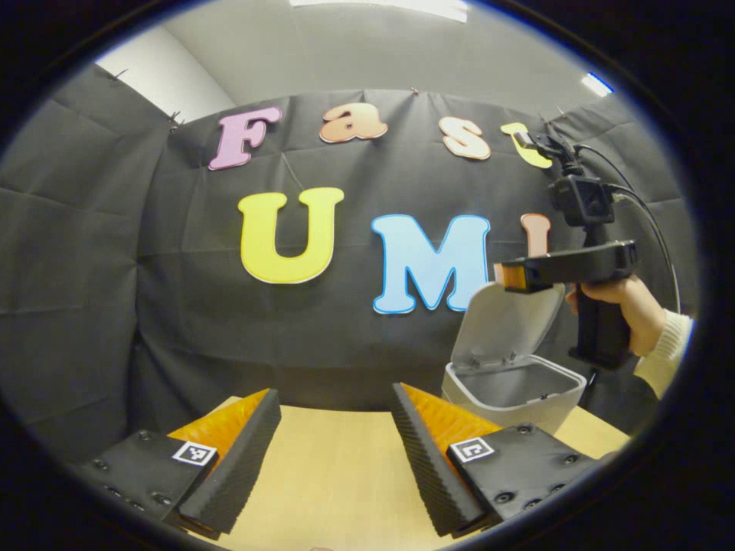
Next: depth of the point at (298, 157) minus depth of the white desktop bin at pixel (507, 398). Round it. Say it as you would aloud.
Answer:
fifteen inches
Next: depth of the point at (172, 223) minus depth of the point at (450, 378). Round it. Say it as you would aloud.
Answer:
thirteen inches
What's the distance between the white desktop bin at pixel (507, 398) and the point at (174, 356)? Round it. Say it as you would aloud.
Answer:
forty-four inches
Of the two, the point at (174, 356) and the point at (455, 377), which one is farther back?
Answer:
the point at (174, 356)
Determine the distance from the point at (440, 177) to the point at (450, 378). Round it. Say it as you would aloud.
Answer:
twenty-nine inches
